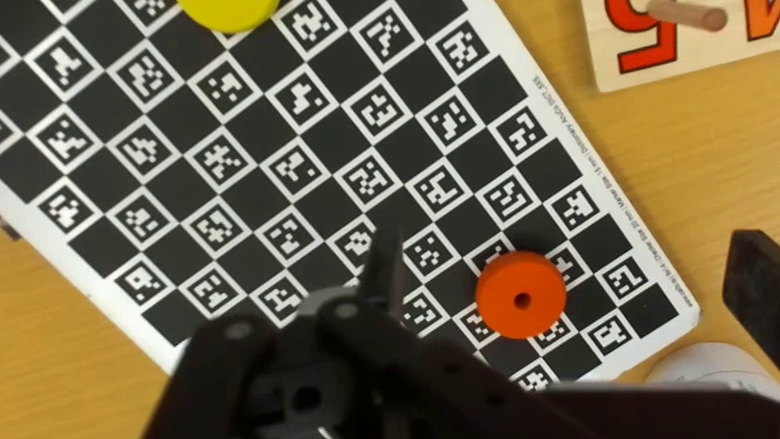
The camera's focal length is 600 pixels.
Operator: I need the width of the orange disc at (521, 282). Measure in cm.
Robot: 4
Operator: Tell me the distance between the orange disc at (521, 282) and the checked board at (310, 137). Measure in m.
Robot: 0.10
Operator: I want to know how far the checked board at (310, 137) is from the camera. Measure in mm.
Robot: 231
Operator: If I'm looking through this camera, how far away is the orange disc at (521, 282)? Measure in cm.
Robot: 24
